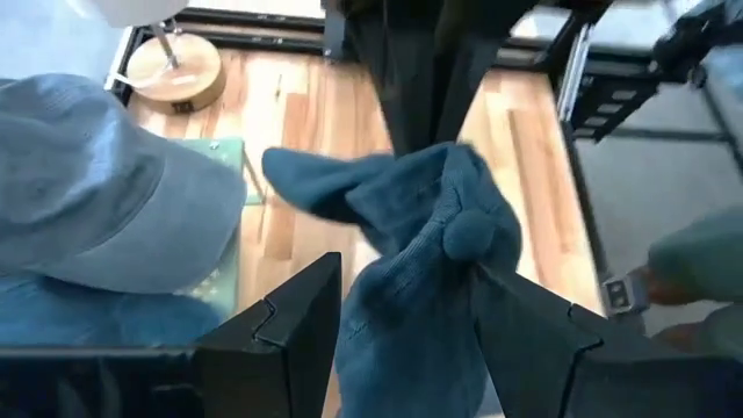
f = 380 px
**How much left-right adjustment before the fingers are lined up with the hat near column 122, row 204?**
About 0.214 m left, I think.

